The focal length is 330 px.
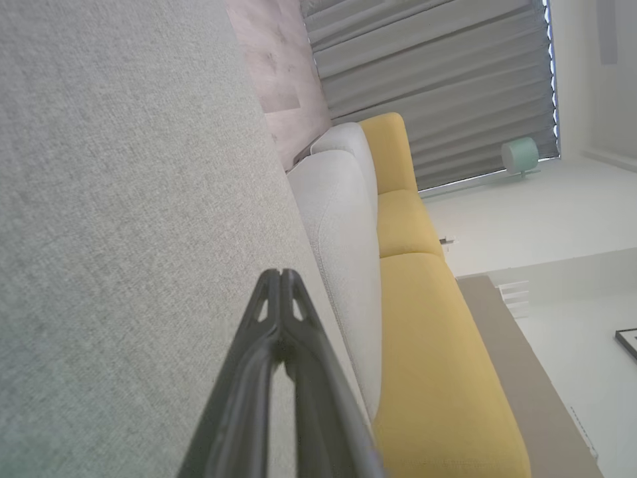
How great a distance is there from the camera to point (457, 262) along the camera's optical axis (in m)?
2.164

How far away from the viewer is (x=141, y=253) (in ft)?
0.451

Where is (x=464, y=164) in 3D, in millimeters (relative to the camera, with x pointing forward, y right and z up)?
(3604, 1501, 775)

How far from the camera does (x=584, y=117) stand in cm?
320.9

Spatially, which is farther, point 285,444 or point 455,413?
point 455,413

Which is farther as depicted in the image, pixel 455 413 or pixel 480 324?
pixel 480 324

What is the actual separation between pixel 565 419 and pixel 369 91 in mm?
3159

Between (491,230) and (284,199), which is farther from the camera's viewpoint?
(491,230)

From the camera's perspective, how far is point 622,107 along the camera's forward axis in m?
2.832

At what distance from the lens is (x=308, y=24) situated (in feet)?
10.663

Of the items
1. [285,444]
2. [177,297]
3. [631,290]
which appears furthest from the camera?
[631,290]

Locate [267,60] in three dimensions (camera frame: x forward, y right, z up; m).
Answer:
(1.731, -0.272, 0.949)

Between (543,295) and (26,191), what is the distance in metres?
2.287

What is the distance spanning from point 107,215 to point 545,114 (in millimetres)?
4069

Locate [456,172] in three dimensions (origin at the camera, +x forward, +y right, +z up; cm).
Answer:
(364.4, 143.7, 70.1)

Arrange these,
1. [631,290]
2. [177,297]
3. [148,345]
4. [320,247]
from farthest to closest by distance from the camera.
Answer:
[631,290] > [320,247] > [177,297] > [148,345]

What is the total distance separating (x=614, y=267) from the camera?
5.978 ft

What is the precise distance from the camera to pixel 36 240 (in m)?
0.097

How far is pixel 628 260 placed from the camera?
180.1 cm

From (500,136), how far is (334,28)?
1958 millimetres

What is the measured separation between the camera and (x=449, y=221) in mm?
2777

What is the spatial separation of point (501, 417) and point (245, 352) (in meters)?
1.008

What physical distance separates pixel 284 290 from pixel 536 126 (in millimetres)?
4043
